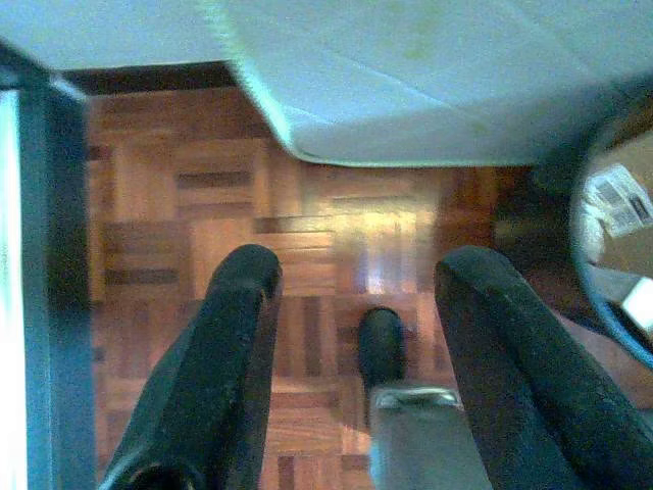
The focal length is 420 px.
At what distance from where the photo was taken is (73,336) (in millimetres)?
624

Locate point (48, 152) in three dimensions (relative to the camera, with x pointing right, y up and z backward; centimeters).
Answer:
(-41.2, 13.6, -60.4)

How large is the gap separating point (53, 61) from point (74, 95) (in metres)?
0.08

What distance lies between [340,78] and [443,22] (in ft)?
0.32

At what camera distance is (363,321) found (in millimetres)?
626

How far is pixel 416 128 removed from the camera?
0.46 metres

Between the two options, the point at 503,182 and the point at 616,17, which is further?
the point at 503,182

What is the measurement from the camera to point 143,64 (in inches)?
23.20

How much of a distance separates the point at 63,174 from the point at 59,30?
0.709 feet

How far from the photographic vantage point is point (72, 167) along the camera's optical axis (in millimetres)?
644

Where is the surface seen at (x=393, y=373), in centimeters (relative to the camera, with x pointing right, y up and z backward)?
(9.1, -18.2, -58.9)

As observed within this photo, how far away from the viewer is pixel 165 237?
25.78 inches

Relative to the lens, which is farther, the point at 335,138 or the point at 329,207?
the point at 329,207

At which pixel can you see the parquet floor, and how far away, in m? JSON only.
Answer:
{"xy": [205, 214], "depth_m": 0.656}

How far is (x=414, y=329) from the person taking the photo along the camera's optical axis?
641 millimetres

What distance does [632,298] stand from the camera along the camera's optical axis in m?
0.40

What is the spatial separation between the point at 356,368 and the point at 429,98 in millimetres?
419

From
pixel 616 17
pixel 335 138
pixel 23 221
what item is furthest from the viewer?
pixel 23 221
